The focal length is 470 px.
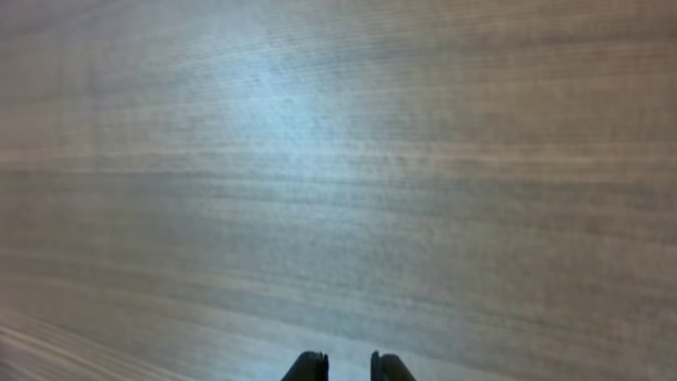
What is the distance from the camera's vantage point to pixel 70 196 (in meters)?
0.335

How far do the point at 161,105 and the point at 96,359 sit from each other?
0.186 metres

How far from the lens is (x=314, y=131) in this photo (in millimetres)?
233

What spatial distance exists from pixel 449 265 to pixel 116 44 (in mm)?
251

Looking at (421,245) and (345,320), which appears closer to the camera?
(421,245)

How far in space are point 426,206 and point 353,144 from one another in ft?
0.150

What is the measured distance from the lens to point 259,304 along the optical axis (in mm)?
254

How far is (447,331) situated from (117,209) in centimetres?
22.6

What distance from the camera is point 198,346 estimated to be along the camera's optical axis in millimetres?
278

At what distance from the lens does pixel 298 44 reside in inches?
9.30

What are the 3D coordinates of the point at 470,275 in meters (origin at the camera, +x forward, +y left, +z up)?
(0.197, -0.056, -0.036)

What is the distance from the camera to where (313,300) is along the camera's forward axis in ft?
0.777

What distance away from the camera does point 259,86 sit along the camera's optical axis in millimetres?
249

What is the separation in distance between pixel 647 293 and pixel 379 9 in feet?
0.522

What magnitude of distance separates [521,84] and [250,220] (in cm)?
15.1

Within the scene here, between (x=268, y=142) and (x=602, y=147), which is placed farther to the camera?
(x=268, y=142)

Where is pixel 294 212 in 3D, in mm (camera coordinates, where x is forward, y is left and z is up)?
(241, 22, -11)

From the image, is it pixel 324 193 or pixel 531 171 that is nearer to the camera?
pixel 531 171

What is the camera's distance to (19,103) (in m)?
0.363

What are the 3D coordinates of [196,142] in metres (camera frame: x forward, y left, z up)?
(0.273, 0.082, 0.027)

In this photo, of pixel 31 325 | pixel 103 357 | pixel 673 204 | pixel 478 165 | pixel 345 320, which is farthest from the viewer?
pixel 31 325

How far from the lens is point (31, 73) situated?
354 millimetres

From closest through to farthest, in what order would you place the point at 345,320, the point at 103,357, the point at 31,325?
1. the point at 345,320
2. the point at 103,357
3. the point at 31,325
